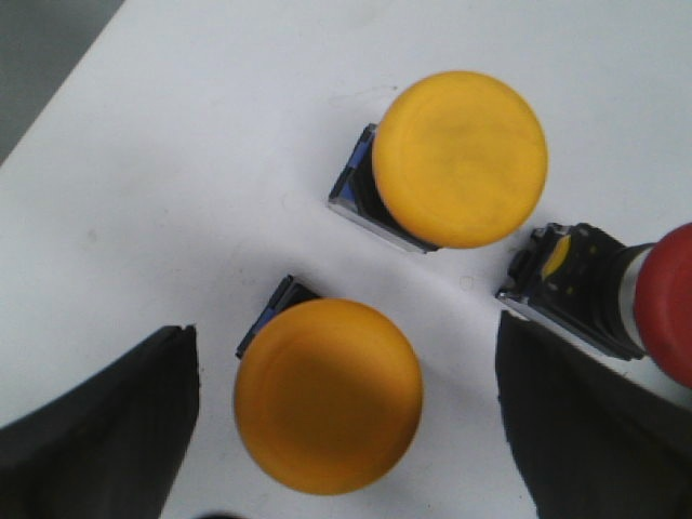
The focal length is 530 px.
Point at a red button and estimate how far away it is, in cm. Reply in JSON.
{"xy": [664, 281], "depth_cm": 11.7}
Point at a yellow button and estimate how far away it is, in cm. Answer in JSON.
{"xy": [460, 151], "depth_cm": 11.2}
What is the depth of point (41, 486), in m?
0.062
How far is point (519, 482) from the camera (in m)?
0.188
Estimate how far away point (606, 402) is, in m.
0.080
